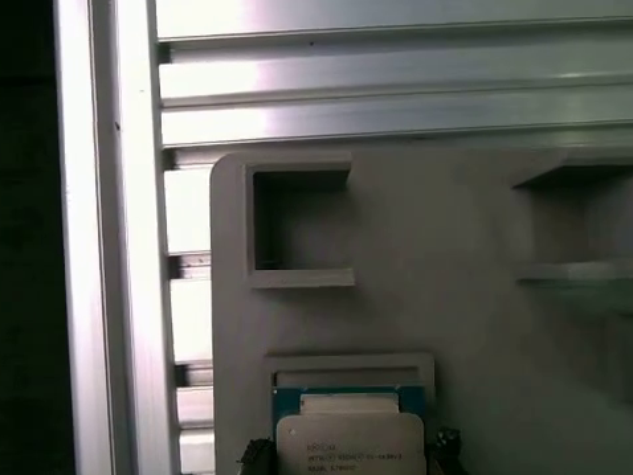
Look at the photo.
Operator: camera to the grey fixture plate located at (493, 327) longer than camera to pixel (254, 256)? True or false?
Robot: true
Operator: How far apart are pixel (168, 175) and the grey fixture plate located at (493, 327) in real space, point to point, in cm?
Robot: My estimate is 13.0 cm.
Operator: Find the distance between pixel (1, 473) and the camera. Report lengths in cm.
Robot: Maybe 99.4 cm.
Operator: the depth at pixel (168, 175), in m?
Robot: Depth: 0.194 m.
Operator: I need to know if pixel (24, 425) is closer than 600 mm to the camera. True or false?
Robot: false
